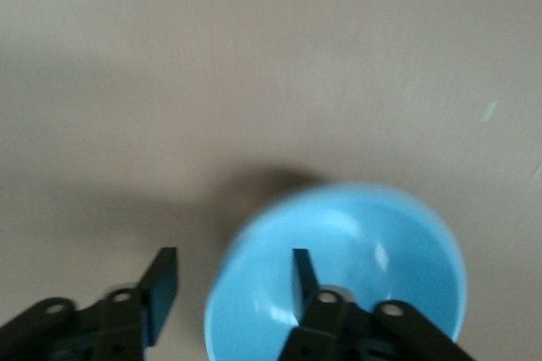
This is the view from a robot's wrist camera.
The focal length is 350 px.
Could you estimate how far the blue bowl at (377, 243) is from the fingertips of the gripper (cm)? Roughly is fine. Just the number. 9
